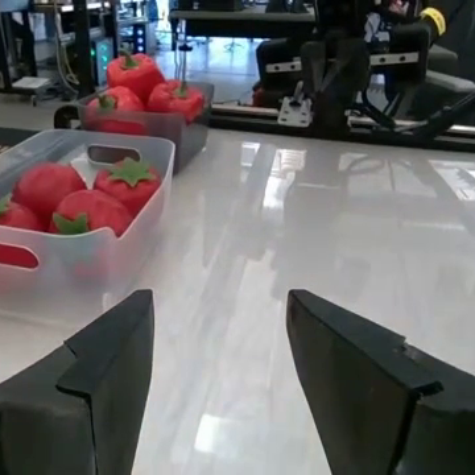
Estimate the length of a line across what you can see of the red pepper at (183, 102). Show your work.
True span ≈ 7.0 cm
Opposite edges: (152, 92), (202, 108)
Span in the image = √((202 − 152)² + (108 − 92)²) = 52 px
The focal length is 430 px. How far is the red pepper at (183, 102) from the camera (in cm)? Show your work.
Depth = focal length × true span ÷ span in the image = 430 × 7.0 ÷ 52 = 57.9 cm
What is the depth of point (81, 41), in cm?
467.2
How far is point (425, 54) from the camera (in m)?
0.451
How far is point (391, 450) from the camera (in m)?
0.065
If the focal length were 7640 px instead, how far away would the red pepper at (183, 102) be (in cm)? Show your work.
Depth = focal length × true span ÷ span in the image = 7640 × 7.0 ÷ 52 = 1028.5 cm
